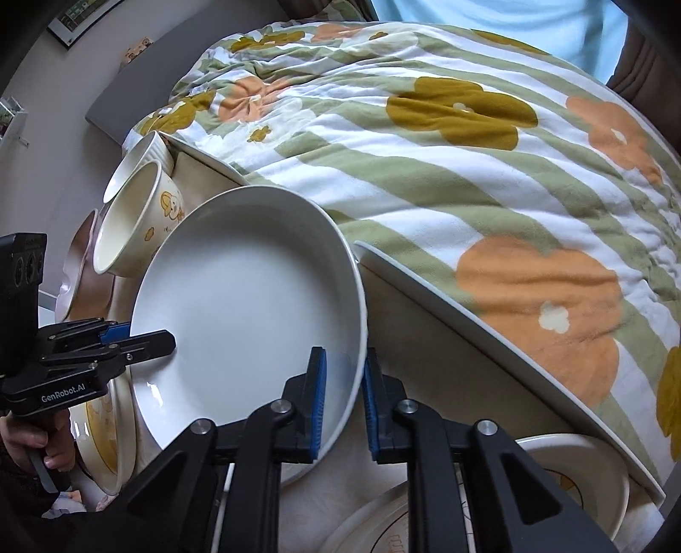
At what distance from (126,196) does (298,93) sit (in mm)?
540

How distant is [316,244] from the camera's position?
13.5 cm

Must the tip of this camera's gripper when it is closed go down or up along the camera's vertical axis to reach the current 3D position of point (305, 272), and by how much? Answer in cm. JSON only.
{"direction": "up", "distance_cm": 4.5}

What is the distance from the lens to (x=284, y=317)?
133 millimetres

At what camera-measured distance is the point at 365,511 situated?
3.19 inches

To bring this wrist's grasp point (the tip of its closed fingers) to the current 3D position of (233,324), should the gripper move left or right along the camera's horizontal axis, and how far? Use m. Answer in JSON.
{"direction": "left", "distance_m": 0.063}

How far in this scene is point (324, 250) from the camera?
0.132 m

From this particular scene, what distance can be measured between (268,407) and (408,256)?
0.266m

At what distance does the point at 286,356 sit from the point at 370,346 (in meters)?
0.043

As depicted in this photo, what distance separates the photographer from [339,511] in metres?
0.096

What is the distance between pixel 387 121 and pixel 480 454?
486mm

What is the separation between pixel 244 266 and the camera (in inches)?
5.97

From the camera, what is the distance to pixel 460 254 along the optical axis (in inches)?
11.34

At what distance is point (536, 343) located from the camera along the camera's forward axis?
0.225 metres

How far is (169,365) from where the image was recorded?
0.464 ft

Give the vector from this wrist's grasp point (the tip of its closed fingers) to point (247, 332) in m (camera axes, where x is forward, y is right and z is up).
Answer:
(0.009, -0.052, 0.013)

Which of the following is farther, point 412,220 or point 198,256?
point 412,220

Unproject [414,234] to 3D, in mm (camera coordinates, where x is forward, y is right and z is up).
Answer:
(309, 92, 69)

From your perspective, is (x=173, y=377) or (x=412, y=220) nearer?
(x=173, y=377)

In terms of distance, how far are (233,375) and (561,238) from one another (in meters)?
0.388

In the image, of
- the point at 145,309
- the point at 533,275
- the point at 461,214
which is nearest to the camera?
the point at 145,309

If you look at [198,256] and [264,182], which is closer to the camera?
[198,256]

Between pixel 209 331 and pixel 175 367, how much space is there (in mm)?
37

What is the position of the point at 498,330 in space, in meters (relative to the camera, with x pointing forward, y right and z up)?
(0.248, 0.175, -0.044)

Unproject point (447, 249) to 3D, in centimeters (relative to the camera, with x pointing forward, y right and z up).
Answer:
(29.4, 12.9, 4.9)

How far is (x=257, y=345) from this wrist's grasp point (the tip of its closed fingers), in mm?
46

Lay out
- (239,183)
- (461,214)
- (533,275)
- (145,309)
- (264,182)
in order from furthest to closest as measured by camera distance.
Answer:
(264,182) > (461,214) > (533,275) > (239,183) > (145,309)
